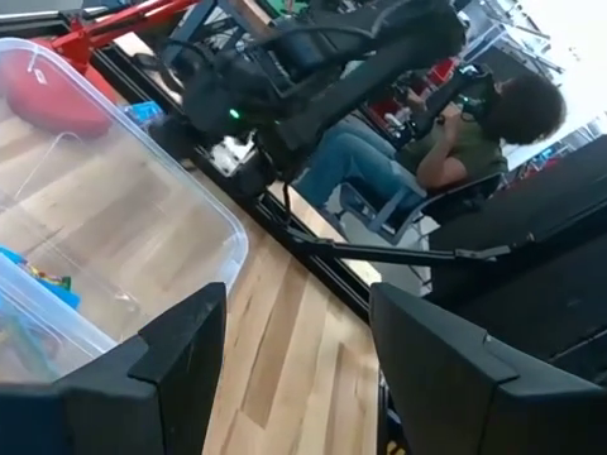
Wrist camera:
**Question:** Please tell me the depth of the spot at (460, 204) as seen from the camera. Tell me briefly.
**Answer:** Maybe 225.1 centimeters.

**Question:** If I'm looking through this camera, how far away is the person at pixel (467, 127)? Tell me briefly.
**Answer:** About 186.7 centimeters from the camera.

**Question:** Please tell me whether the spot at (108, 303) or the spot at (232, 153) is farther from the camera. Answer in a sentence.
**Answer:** It's the spot at (232, 153).

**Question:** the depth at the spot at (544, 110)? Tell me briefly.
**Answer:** About 175.0 centimeters from the camera.

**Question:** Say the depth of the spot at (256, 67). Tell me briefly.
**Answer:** Roughly 40.0 centimeters from the viewpoint.

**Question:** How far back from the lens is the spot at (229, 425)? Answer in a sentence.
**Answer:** It's 41.7 centimeters away.

